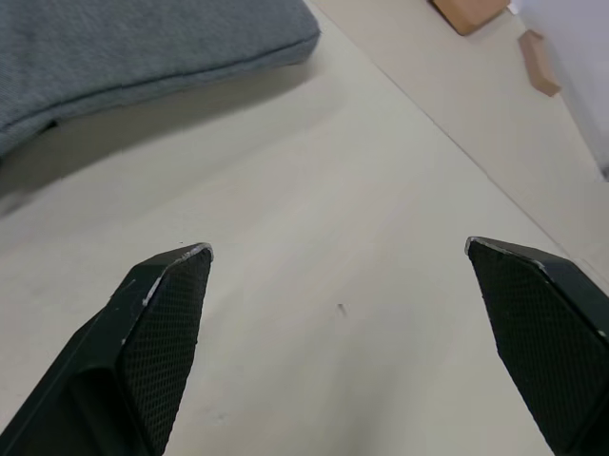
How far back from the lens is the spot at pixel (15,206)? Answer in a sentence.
The depth of the spot at pixel (15,206) is 14.1 cm.
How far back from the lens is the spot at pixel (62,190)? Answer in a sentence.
The depth of the spot at pixel (62,190) is 15.0 cm.
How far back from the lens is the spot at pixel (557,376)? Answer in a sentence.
The depth of the spot at pixel (557,376) is 6.7 cm.
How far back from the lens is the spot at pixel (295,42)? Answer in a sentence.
The depth of the spot at pixel (295,42) is 21.7 cm.
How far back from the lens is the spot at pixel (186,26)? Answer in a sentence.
The depth of the spot at pixel (186,26) is 17.6 cm.
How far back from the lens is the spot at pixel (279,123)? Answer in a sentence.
The depth of the spot at pixel (279,123) is 21.9 cm.
